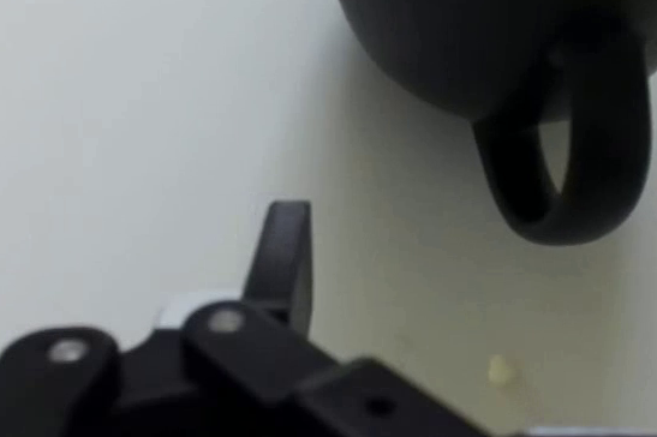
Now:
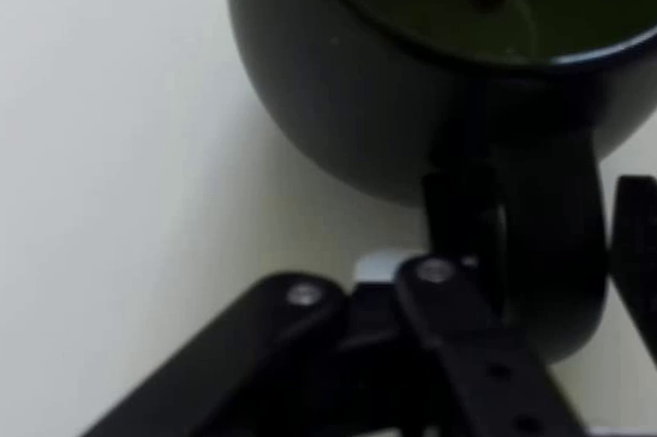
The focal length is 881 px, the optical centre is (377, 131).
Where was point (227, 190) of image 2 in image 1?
[313, 124]
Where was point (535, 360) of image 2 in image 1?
on the gripper
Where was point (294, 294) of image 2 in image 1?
on the gripper
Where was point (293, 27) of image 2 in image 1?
out of view
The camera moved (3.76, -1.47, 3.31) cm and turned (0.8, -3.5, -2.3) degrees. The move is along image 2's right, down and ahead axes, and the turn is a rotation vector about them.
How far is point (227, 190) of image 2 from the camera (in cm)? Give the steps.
In image 1: (313, 124)
Lens distortion: small
Without the rotation = (313, 124) rotated by (-0.8, 3.5, 2.3) degrees = (367, 135)
Disparity in x = 367 - 227 = 140 px
Pixels from centre = 367 - 377 = -10 px
Depth = (focal length * move right - pixels from centre * move ahead) / disparity = (881 * 3.76 - (-10) * 3.31) / 140 = (3312.56 - (-33.1)) / 140 = 3345.66 / 140 = 23.9 cm
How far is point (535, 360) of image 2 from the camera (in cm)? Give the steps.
In image 1: it moves with the camera, so can't triangulate
Depth by eye ~ 9.8 cm
